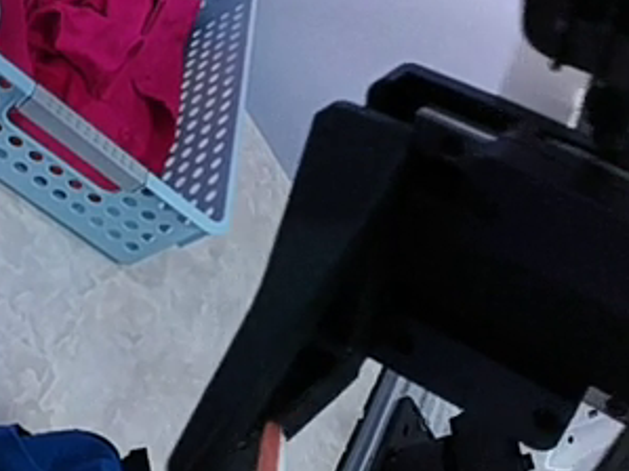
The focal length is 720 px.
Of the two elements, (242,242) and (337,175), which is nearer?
(337,175)

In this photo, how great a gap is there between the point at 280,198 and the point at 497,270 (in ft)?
1.743

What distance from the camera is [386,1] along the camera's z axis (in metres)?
0.676

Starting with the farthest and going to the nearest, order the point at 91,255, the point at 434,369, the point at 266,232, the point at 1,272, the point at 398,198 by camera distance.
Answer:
1. the point at 266,232
2. the point at 91,255
3. the point at 1,272
4. the point at 434,369
5. the point at 398,198

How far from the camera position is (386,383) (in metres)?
0.690

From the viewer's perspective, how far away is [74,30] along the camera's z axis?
0.440 meters

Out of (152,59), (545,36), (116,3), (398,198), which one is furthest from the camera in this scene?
(152,59)

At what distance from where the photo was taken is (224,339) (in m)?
0.522

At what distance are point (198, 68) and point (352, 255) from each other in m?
0.465

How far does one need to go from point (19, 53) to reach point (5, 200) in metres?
0.087

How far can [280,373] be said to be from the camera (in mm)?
121

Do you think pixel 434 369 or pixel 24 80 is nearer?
pixel 434 369

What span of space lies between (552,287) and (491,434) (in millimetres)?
449

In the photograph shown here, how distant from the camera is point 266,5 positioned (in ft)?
2.336

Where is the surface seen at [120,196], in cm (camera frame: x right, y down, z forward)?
(-10.9, -2.3, 40.6)

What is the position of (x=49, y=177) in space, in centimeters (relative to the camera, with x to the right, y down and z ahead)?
(-14.9, -3.4, 39.6)

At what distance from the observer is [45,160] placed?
384mm

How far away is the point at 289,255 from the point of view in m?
0.127

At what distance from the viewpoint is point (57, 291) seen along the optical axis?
0.411 meters

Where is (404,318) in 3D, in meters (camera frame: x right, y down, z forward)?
(0.021, 0.019, 0.166)

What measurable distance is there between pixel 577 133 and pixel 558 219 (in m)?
0.027

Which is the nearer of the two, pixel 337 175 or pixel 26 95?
pixel 337 175
